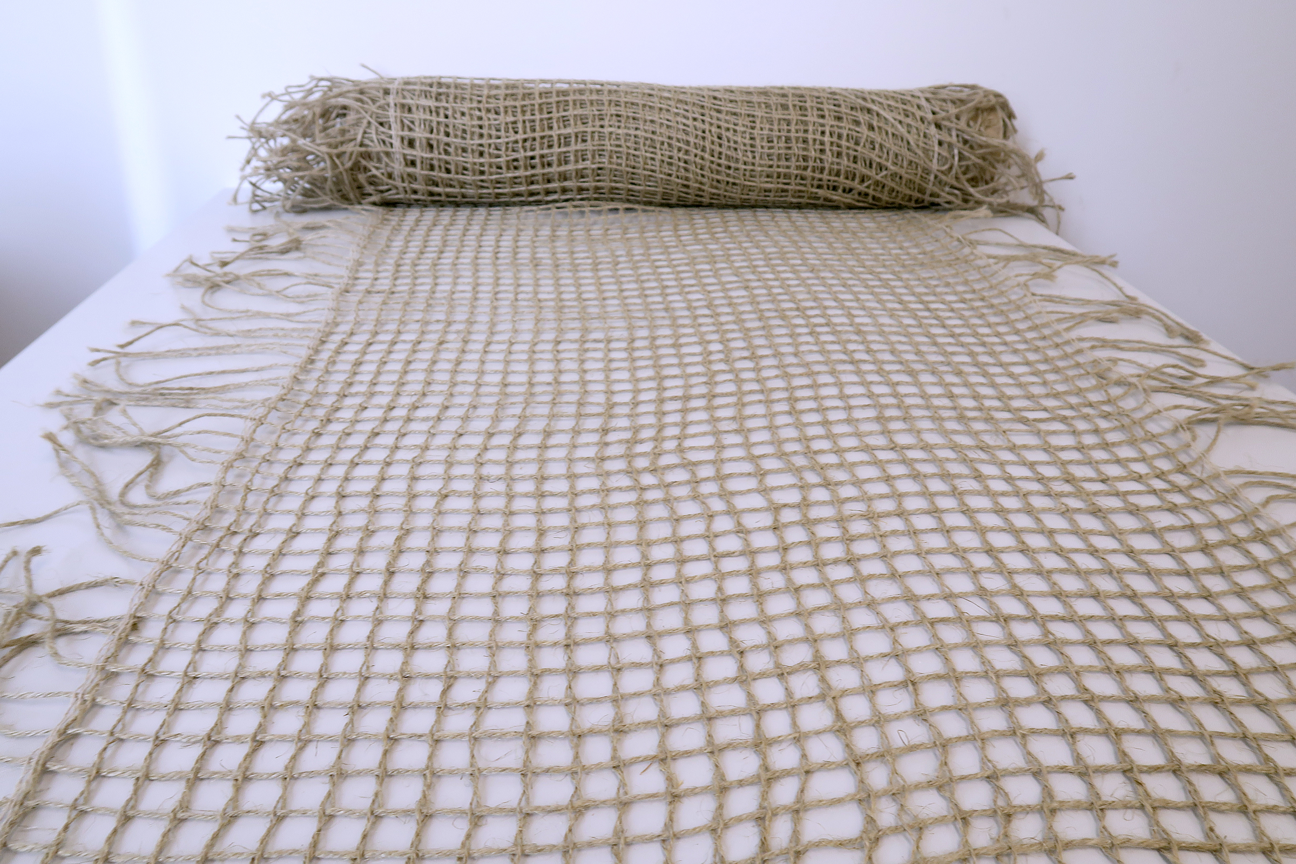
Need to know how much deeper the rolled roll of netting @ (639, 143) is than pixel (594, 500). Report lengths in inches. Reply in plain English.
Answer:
Roughly 10.5 in.
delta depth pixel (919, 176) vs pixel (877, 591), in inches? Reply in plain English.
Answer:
Pixel (919, 176) sits 13.5 in further back.
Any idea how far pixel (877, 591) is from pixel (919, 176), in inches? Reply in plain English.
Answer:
Best guess: 18.1 in.
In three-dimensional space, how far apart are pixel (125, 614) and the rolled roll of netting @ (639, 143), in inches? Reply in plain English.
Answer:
I'd say 19.9 in.
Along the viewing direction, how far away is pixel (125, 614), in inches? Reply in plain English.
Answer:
It's about 17.9 in away.
